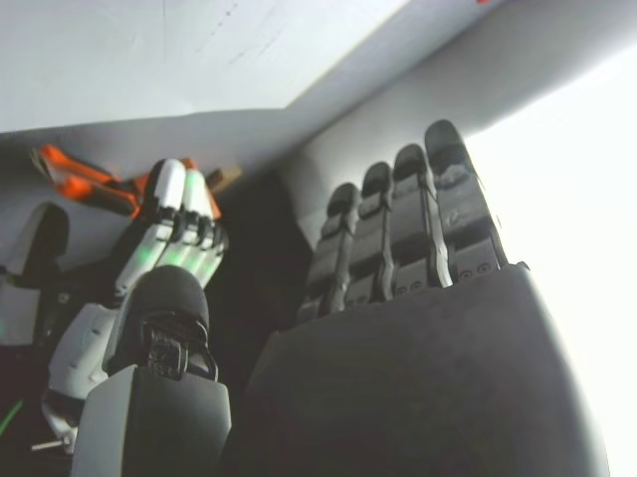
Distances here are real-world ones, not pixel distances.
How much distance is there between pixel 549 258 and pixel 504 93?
0.224 meters

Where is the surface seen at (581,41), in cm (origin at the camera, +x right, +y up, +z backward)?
(22.5, 19.9, -29.9)

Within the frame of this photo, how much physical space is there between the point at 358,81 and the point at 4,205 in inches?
12.98

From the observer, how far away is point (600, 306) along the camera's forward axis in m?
0.428

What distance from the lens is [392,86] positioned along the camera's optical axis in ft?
1.322

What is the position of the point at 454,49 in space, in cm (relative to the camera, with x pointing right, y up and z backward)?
(12.4, 22.4, -35.5)

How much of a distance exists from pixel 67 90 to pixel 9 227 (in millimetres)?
221

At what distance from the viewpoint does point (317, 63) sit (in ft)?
0.828

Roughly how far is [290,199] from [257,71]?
0.396 meters

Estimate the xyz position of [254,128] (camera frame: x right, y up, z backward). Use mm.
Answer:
(-88, 128, -335)

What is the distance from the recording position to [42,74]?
0.453 ft

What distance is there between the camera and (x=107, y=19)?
12.7 cm

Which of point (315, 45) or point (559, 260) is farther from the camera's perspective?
point (559, 260)

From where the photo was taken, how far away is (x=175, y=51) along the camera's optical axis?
164 mm

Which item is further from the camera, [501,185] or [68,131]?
[501,185]

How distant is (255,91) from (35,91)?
14.0 cm

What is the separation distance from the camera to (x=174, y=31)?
0.151 m

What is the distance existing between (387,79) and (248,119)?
0.179 m

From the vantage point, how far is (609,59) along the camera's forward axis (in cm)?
29.7

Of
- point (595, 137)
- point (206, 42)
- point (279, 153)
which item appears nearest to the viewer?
point (206, 42)

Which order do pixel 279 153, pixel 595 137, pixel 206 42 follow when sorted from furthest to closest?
pixel 279 153, pixel 595 137, pixel 206 42

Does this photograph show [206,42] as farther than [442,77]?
No

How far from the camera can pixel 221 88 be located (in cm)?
22.4
